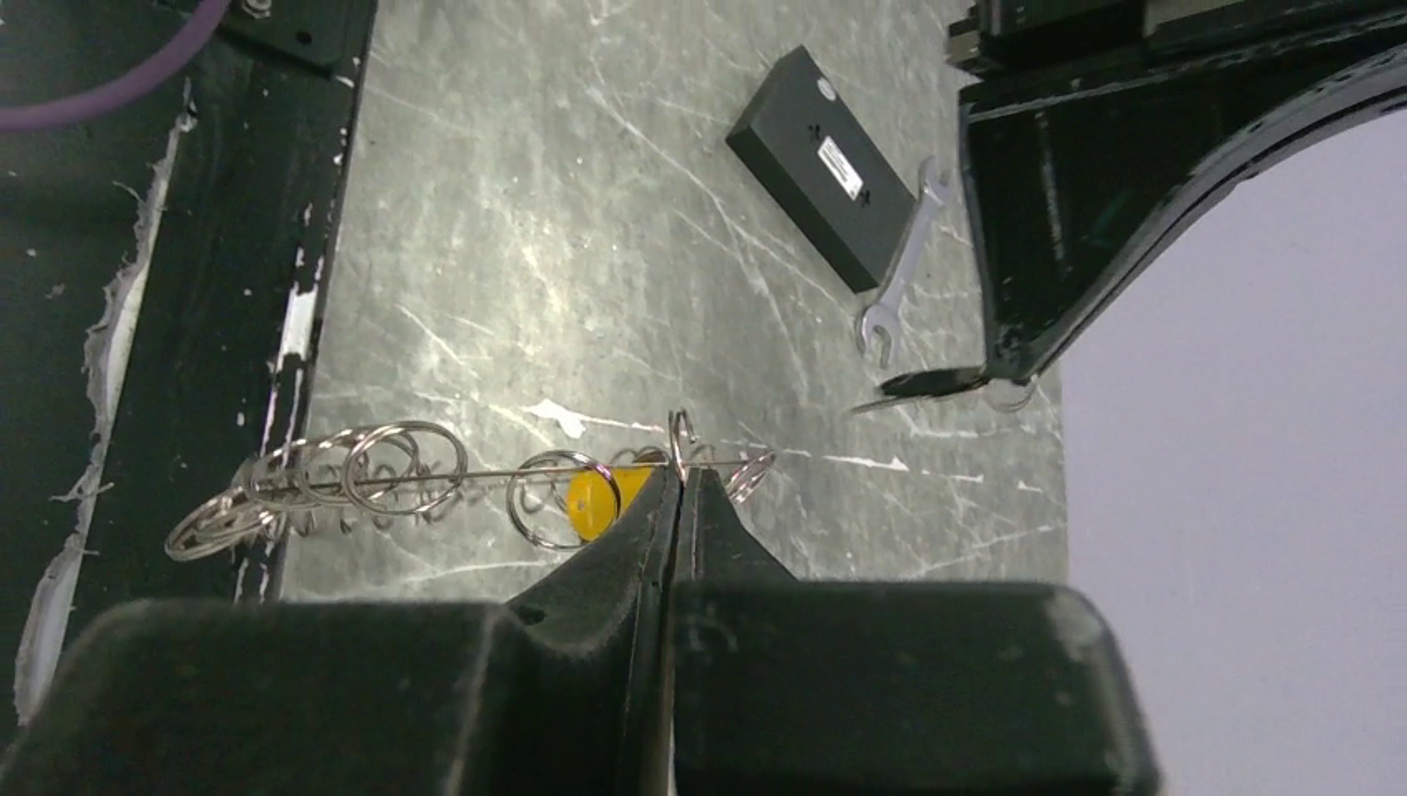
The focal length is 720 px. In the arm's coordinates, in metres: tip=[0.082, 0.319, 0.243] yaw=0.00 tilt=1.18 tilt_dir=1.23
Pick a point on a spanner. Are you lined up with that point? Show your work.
Spanner: pixel (876, 322)
Where the gripper would land if lowered vertically: (391, 510)
Gap right in the picture ≈ 0.351 m
Gap up in the picture ≈ 0.154 m
Picture right, in the arm's axes = (cos(yaw), sin(yaw)) = (cos(0.00), sin(0.00)) = (1.000, 0.000)
Picture up, in the arm's axes = (-sin(yaw), cos(yaw)) = (0.000, 1.000)
Move = gap right × picture right + gap up × picture up = 0.351 × (1.000, 0.000) + 0.154 × (0.000, 1.000) = (0.351, 0.154) m
Target = tip + move = (0.082, 0.319) + (0.351, 0.154) = (0.433, 0.473) m
Distance to move = √(0.351² + 0.154²) = 0.383 m
Lined up (within 0.02 m)? 0.383 ≥ 0.02, so no
